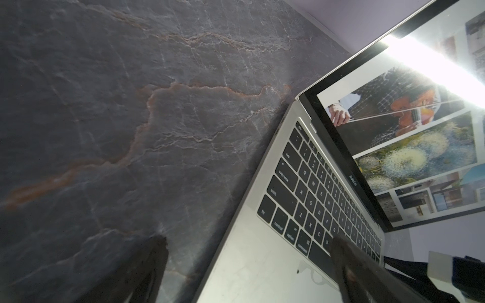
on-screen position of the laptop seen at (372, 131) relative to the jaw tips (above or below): above
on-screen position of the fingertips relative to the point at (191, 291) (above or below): above
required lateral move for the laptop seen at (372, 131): right
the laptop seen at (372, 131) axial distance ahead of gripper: 12.2 cm
